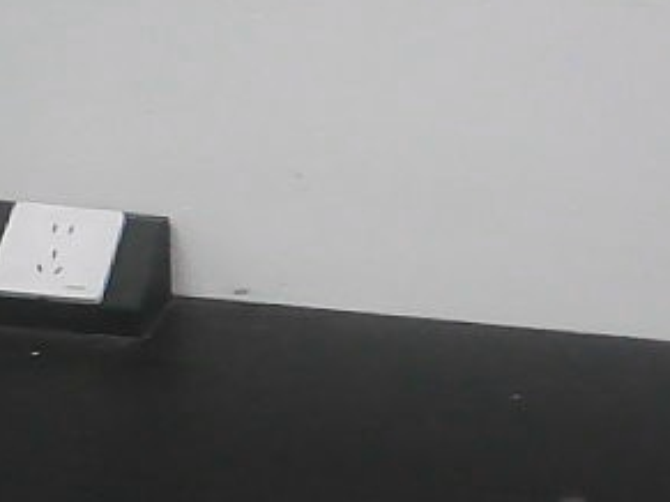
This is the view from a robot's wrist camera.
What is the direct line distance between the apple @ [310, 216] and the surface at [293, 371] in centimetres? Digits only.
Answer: Not in frame
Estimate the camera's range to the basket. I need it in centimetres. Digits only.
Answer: Not found
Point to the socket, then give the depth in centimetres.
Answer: [63, 259], 86.1 cm
